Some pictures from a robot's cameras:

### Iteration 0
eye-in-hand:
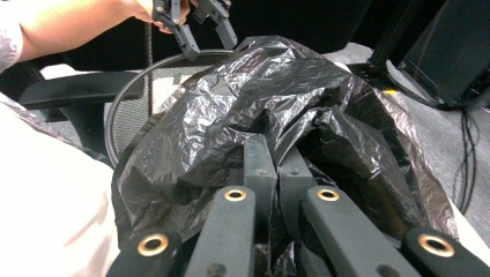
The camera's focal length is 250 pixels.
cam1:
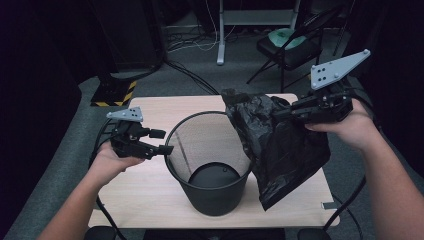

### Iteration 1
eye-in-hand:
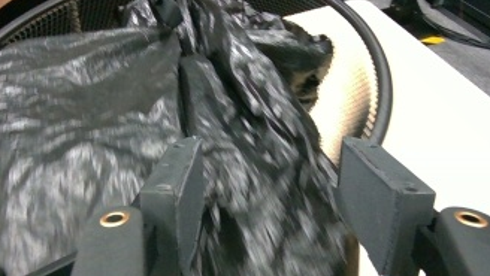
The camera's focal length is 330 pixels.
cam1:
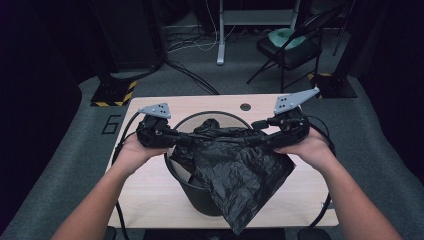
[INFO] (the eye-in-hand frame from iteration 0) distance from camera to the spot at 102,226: 427 mm
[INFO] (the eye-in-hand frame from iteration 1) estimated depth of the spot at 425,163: 448 mm
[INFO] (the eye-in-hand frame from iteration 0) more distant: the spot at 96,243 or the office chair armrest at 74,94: The office chair armrest at 74,94
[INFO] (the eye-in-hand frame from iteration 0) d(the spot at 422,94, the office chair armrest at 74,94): 2015 mm
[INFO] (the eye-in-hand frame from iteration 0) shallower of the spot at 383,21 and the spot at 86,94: The spot at 86,94
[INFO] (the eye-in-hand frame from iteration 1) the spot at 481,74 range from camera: 1495 mm
